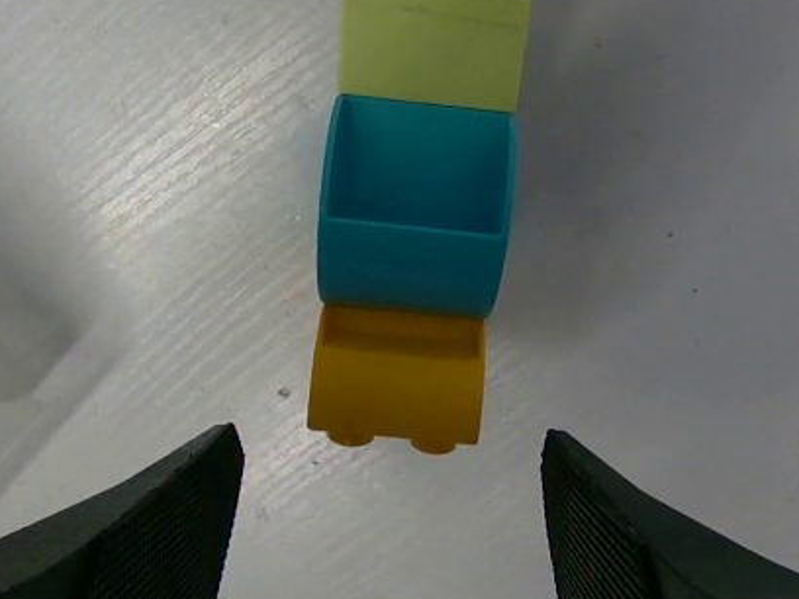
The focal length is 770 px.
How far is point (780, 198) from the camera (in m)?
0.183
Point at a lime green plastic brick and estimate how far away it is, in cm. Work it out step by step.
Pixel: (435, 44)
Endpoints: (344, 34), (523, 54)
Size in pixels = sqrt((523 - 344)^2 + (54 - 34)^2) = 180 px
Actual size: about 3.1 cm
Distance from the camera = focal length * actual size / size in pixels = 770 * 3.1 / 180 = 13.3 cm
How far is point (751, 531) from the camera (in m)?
0.219
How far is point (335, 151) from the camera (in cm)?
12.7
